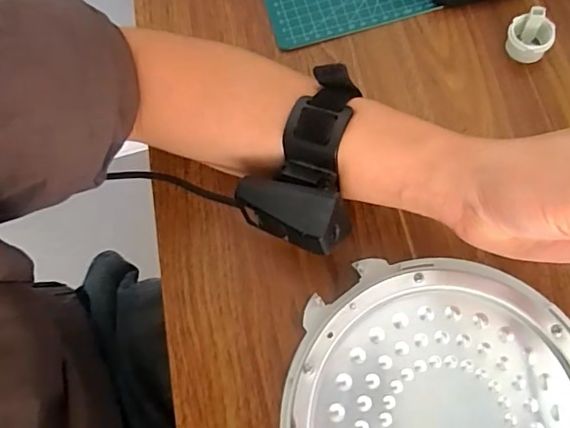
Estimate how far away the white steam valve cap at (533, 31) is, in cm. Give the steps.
Edge pixels: (532, 6), (531, 64)
Real size ≈ 4.6 cm
Apparent size = √((532 - 531)² + (64 - 6)²) = 58 px
Focal length ≈ 500 px
Distance = focal length · real size / apparent size = 500 · 4.6 / 58 = 39.7 cm
